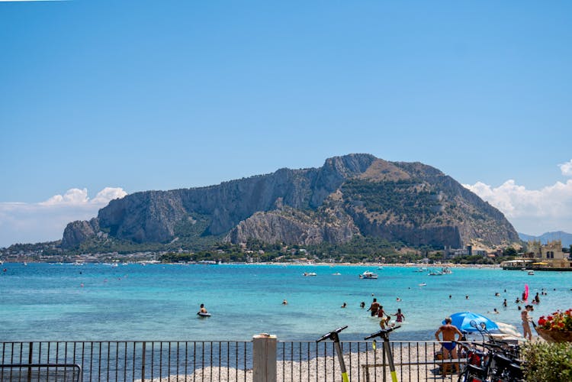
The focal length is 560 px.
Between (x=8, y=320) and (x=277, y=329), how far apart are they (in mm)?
17868

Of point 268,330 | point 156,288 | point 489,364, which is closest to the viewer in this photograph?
point 489,364

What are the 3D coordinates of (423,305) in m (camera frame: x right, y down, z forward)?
(10.62, 8.86, 43.25)

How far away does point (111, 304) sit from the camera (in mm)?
46406

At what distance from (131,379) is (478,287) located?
62823mm

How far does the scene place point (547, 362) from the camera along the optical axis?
238 inches

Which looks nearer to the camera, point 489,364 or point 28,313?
point 489,364

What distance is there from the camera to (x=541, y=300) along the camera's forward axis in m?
48.0

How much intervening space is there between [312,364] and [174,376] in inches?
180

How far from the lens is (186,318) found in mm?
34750

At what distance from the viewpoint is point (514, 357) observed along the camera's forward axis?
22.7 feet

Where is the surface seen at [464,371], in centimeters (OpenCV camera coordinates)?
(221, 224, 697)

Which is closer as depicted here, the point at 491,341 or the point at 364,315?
the point at 491,341

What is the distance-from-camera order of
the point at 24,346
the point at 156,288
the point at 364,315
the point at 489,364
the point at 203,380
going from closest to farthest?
1. the point at 489,364
2. the point at 203,380
3. the point at 24,346
4. the point at 364,315
5. the point at 156,288

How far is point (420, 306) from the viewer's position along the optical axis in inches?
1677

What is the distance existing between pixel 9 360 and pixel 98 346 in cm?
413

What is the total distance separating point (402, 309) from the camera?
132ft

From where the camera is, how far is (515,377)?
21.1 ft

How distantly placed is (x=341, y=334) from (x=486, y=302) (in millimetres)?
26041

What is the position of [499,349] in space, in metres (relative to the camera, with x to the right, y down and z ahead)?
(2.82, 2.08, 7.38)

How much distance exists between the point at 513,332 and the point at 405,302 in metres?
32.8

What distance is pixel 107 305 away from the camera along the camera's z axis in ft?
147

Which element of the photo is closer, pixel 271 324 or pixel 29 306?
pixel 271 324
